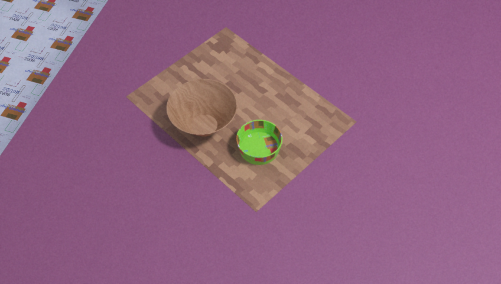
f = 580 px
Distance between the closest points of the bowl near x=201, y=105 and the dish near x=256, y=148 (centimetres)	1.9
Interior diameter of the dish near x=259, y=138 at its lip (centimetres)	6.3
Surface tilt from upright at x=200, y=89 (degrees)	33
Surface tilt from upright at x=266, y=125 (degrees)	9
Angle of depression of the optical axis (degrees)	55
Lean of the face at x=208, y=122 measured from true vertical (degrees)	90
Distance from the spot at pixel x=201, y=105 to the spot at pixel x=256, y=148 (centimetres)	11.0
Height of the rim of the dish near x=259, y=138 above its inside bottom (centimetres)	2.4
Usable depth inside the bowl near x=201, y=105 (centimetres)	4.7
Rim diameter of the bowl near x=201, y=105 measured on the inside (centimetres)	10.0
